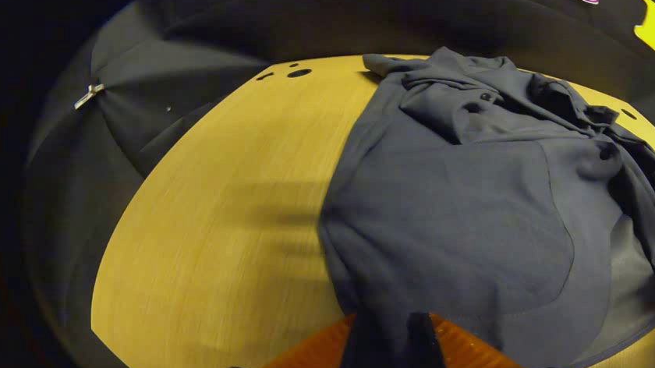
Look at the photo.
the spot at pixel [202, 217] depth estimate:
23 centimetres
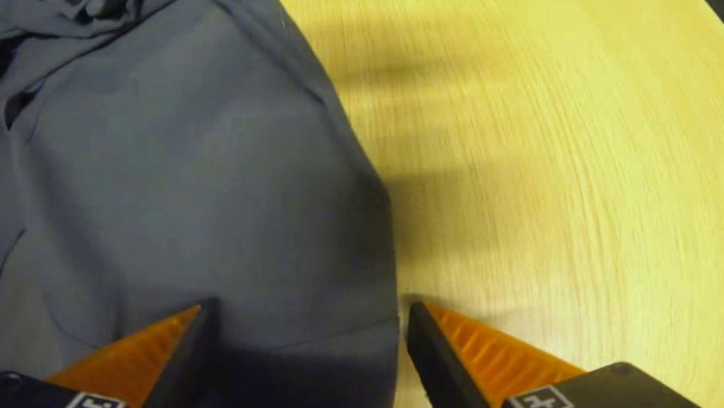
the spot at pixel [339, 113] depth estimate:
19 centimetres
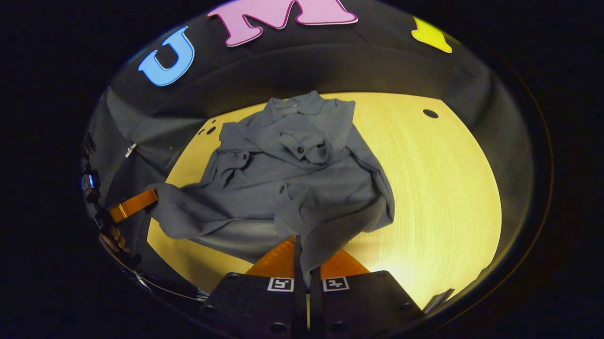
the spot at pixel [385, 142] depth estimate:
31 centimetres
